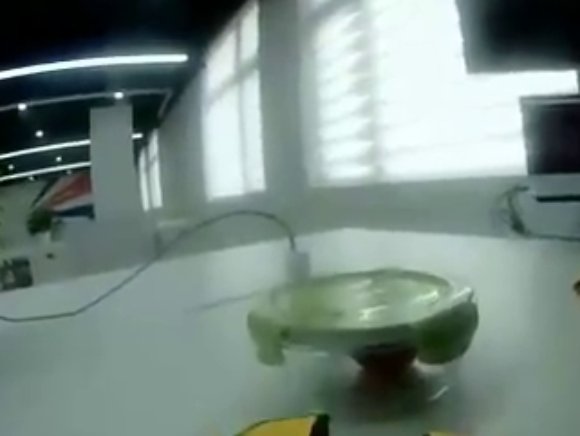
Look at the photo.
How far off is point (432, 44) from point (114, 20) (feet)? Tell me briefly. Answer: About 10.7 feet, straight-line.
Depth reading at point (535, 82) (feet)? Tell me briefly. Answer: Somewhere near 3.6 feet.
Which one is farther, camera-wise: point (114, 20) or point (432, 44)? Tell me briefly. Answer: Point (114, 20) is farther.
